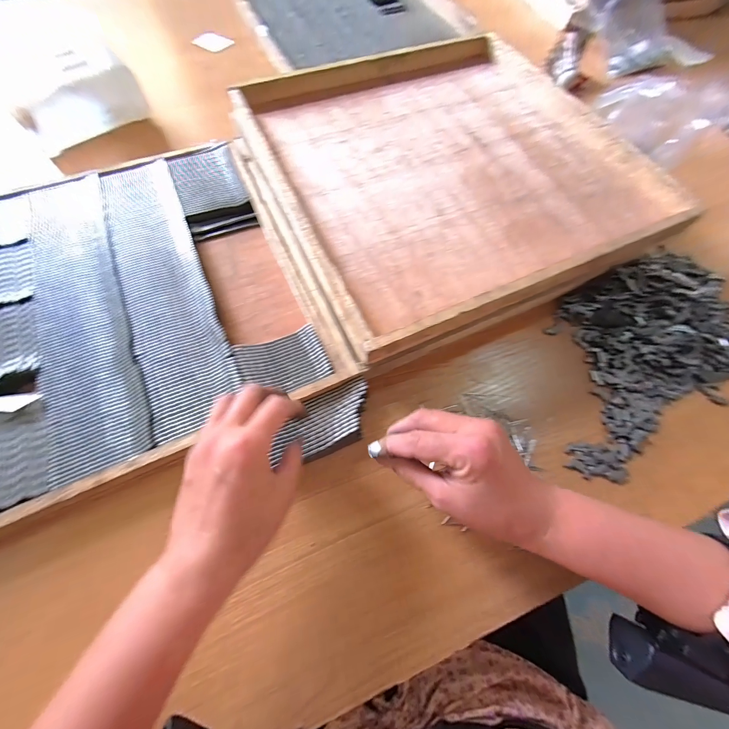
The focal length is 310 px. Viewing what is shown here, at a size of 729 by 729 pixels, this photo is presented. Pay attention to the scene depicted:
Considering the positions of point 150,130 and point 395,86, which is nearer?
point 395,86

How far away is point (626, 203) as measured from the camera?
0.349m

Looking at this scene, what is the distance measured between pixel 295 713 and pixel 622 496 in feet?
1.066

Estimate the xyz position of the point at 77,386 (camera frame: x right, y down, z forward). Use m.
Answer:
(-0.267, 0.021, 0.290)

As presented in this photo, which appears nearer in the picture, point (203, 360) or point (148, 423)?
point (148, 423)

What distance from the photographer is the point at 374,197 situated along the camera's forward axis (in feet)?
1.121

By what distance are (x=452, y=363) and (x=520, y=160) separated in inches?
10.54

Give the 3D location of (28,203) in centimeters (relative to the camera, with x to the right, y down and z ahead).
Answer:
(-40.7, -19.5, 37.7)

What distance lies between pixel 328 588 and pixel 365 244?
312 millimetres

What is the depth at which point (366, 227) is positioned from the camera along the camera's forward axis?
1.065 feet

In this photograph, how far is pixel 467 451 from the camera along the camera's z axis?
0.197m

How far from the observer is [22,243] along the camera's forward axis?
0.353m

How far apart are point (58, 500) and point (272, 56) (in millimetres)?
719

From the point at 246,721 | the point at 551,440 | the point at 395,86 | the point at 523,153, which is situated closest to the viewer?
the point at 246,721

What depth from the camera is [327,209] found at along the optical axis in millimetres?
330

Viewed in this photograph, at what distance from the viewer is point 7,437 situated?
26.5cm

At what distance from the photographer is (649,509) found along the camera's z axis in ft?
0.946

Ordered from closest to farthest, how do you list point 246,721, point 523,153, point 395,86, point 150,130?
1. point 246,721
2. point 523,153
3. point 395,86
4. point 150,130

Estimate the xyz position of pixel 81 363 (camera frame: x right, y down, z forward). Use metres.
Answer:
(-0.270, -0.001, 0.297)

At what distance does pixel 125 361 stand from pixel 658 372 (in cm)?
55.5

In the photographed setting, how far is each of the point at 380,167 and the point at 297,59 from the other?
1.159 feet

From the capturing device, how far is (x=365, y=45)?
0.576m

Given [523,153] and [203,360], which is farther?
[523,153]
